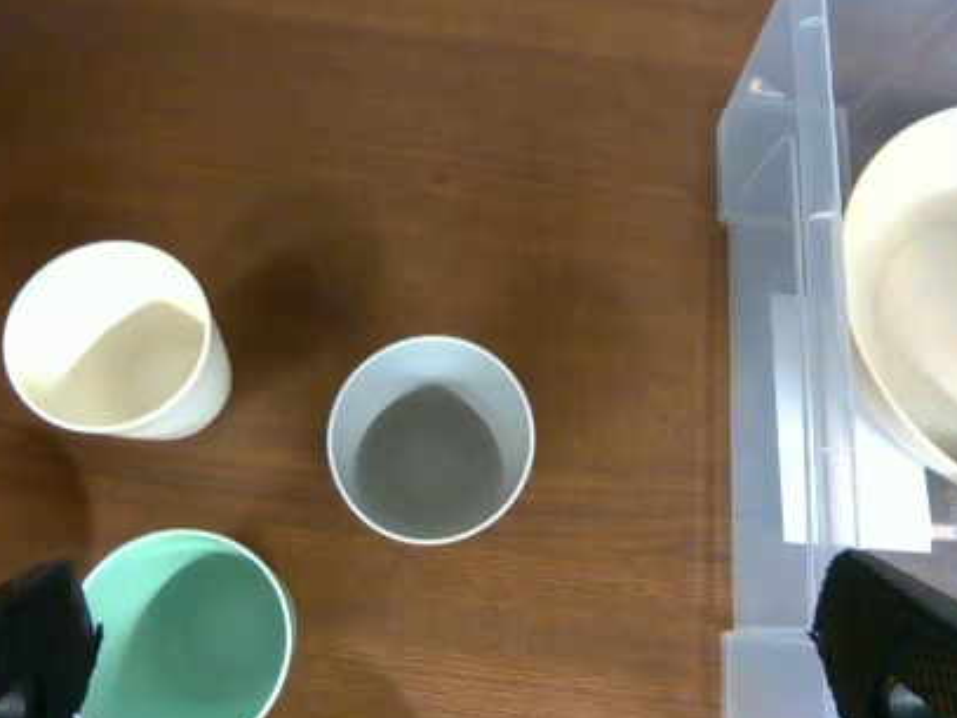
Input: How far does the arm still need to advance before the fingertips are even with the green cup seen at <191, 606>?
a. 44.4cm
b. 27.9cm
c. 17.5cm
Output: c. 17.5cm
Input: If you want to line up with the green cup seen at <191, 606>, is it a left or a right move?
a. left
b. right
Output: a. left
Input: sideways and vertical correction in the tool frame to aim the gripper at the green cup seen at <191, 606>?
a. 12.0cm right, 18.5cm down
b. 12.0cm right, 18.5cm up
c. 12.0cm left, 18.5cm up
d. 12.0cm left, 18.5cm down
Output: d. 12.0cm left, 18.5cm down
